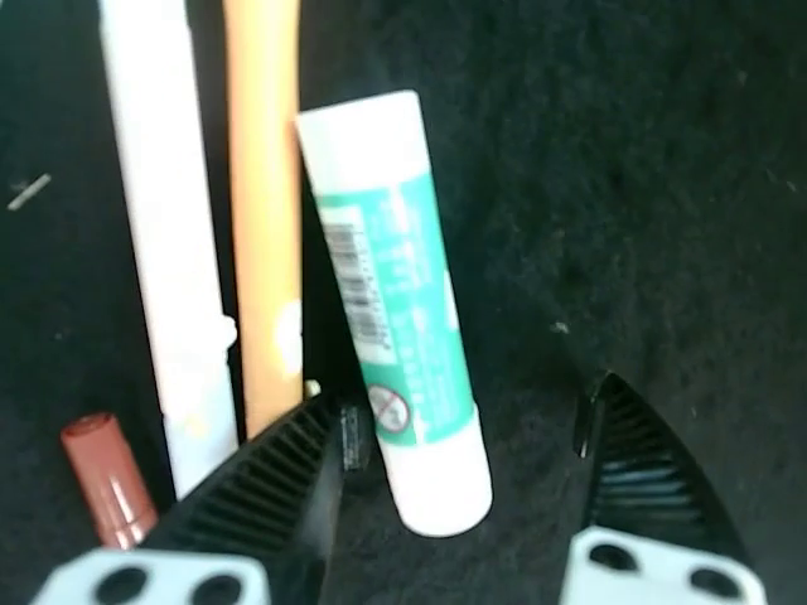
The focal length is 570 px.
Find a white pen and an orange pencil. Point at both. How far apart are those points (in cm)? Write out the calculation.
White pen: pixel (172, 251), depth: about 11.4 cm
Orange pencil: pixel (262, 216), depth: about 11.3 cm
Difference in the image plane: about 2.0 cm
Depth difference = 11.4 - 11.3 = 0.1 cm
Distance = sqrt(difference in the image plane^2 + depth difference^2) = sqrt(2.0^2 + 0.1^2) = 2.0 cm
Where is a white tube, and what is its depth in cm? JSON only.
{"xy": [396, 316], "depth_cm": 11.1}
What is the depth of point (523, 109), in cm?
12.1
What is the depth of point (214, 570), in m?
0.074
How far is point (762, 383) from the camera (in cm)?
15.3
